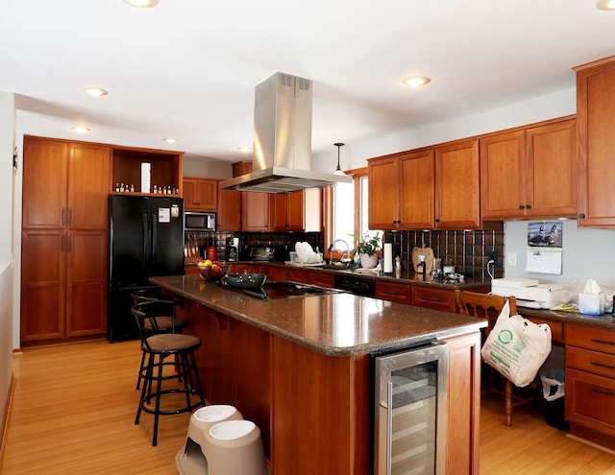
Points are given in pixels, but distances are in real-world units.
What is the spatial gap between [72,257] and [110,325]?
925mm

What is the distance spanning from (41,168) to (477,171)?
469 centimetres

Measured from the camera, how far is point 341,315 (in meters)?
2.16

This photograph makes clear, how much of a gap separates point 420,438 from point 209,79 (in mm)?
2708

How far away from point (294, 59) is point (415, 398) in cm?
217

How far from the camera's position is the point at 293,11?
2189mm

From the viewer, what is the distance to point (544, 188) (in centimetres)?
314

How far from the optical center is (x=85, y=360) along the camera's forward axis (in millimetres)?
4395

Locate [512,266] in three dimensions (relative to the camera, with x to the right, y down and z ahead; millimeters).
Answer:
(1795, 252, 3693)

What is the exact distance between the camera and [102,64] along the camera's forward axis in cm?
288

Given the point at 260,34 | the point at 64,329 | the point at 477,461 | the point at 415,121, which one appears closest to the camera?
the point at 477,461

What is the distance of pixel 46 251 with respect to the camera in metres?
4.89

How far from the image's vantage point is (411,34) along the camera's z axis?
2.42 m

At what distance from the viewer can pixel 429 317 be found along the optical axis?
7.02ft

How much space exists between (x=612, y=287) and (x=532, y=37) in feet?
6.12

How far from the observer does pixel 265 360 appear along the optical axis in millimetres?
2334

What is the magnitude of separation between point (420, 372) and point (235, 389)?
135cm

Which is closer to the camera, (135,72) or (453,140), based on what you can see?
(135,72)

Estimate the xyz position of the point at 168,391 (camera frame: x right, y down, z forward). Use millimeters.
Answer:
(-926, 1032, 2814)

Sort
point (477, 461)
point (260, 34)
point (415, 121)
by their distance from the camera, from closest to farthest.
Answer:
point (477, 461)
point (260, 34)
point (415, 121)

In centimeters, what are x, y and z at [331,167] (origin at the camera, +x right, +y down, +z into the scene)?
(32, -95, 574)

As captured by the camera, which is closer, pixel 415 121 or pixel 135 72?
pixel 135 72

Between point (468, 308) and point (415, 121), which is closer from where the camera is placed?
point (468, 308)
